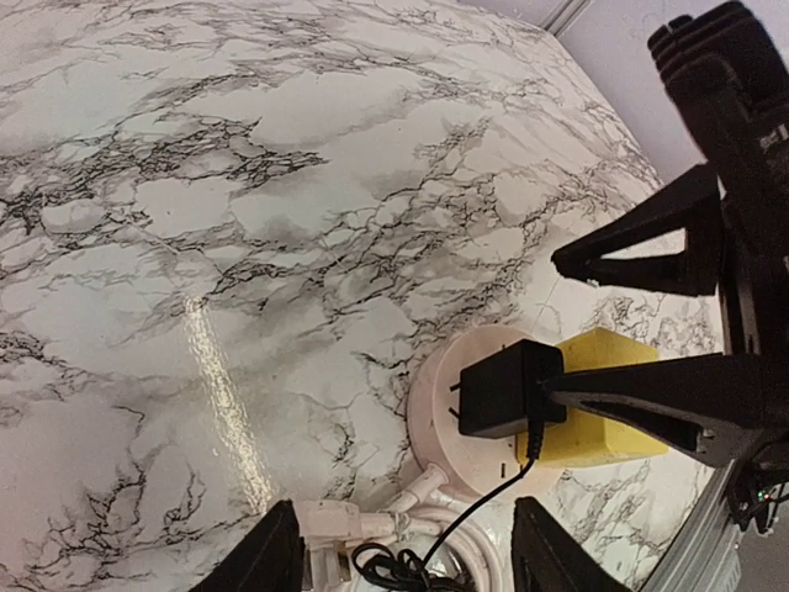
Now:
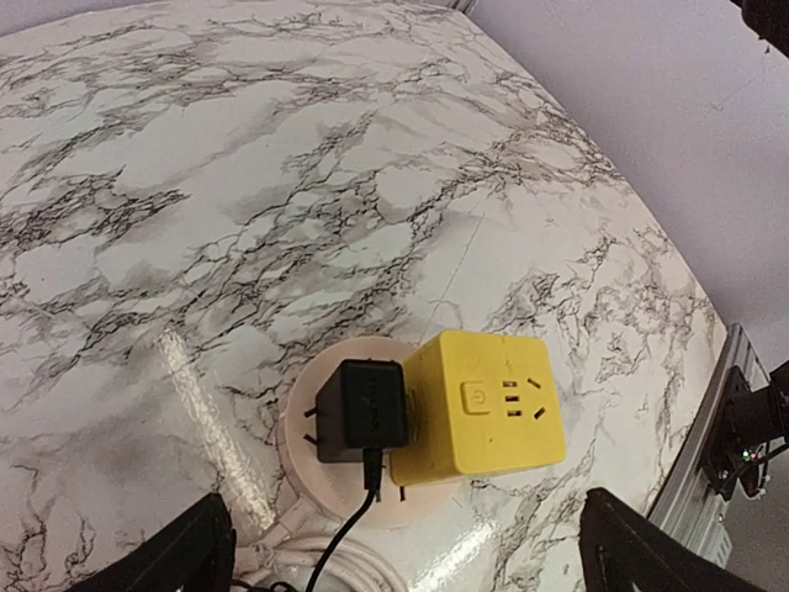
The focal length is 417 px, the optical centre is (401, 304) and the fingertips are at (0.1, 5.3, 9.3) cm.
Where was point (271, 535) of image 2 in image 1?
[400, 503]
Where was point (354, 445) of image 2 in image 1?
[526, 416]
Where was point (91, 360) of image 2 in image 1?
[221, 306]
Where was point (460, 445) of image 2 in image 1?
[609, 426]
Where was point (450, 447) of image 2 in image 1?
[601, 426]
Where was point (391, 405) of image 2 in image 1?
[554, 384]
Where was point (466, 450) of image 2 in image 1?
[611, 433]
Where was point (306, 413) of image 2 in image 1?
[451, 387]
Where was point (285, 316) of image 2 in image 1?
[419, 294]
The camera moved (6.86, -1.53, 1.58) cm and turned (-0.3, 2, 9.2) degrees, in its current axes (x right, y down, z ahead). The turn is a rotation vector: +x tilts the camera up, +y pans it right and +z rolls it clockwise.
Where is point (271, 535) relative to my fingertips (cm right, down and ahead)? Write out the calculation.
In image 1: (400, 503)
Lens distortion: too large to triangulate
Depth by eye ≈ 17.3 cm
Right of the camera ≈ -6.3 cm
Down from the camera ≈ 11.1 cm
From the fingertips = (right, down, depth) - fingertips = (-6.3, 11.1, 17.3) - (0.1, 5.3, 9.3) = (-6.4, 5.8, 8.0) cm
Between the fingers? no
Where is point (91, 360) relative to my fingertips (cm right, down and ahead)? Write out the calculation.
In image 1: (221, 306)
Lens distortion: too large to triangulate
Depth by eye ≈ 17.9 cm
Right of the camera ≈ -16.6 cm
Down from the camera ≈ 3.0 cm
From the fingertips = (right, down, depth) - fingertips = (-16.6, 3.0, 17.9) - (0.1, 5.3, 9.3) = (-16.7, -2.3, 8.6) cm
Between the fingers? no
